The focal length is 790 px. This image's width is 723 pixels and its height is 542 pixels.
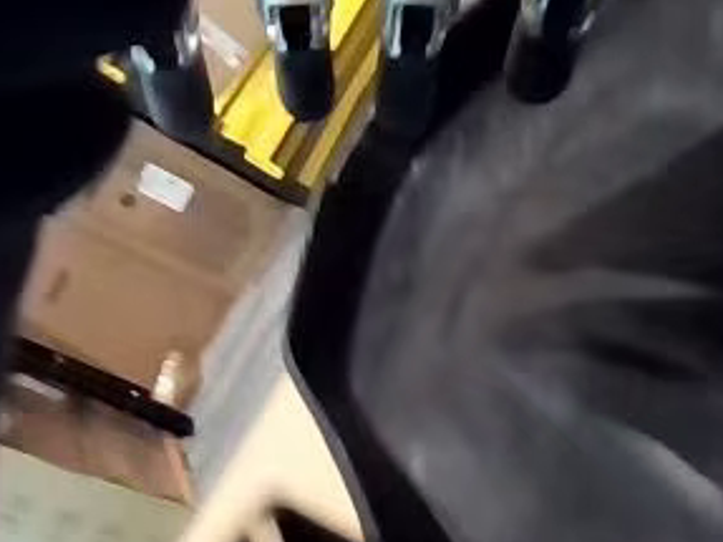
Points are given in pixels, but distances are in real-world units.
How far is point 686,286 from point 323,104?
0.08m

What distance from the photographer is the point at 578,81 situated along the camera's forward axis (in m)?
0.17

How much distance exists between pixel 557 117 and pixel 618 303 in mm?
54

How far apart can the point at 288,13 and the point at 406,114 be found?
0.04 m

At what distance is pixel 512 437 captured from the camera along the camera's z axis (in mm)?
155

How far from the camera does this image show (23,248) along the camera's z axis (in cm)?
8.0

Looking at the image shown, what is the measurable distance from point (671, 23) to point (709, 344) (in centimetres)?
6.6

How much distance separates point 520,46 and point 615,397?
0.06m

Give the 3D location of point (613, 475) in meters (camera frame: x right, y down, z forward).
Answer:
(0.040, 0.032, 0.133)

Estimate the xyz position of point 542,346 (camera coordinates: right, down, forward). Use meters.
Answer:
(0.035, 0.014, 0.158)

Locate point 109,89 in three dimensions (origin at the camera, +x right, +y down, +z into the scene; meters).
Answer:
(-0.026, -0.018, 0.078)

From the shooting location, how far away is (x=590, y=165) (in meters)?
0.16

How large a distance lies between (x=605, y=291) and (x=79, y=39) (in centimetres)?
11.1

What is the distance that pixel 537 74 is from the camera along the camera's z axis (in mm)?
157

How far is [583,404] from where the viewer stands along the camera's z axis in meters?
0.14

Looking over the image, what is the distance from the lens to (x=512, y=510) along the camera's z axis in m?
0.15

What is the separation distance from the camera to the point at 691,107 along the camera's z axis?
0.15 metres

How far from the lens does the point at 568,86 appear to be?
169 millimetres
